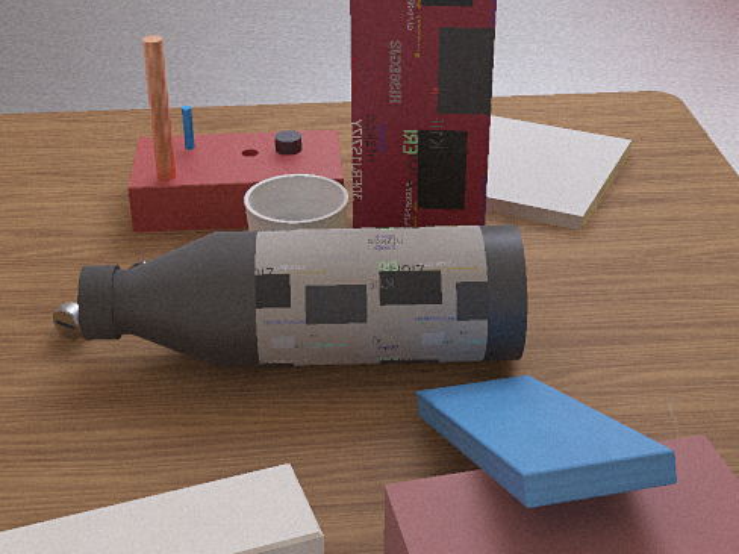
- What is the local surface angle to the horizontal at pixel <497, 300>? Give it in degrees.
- approximately 63°
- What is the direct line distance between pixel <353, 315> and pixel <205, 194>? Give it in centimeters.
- approximately 15 cm
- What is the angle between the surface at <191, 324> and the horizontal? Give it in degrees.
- approximately 81°
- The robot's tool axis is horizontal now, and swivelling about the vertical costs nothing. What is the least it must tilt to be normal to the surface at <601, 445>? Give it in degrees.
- approximately 64°
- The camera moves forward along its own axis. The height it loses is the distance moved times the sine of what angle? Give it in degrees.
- approximately 32°
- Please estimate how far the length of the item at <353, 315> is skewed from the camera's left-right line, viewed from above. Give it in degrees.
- approximately 2°
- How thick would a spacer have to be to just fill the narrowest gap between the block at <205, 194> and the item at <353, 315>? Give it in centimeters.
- approximately 8 cm
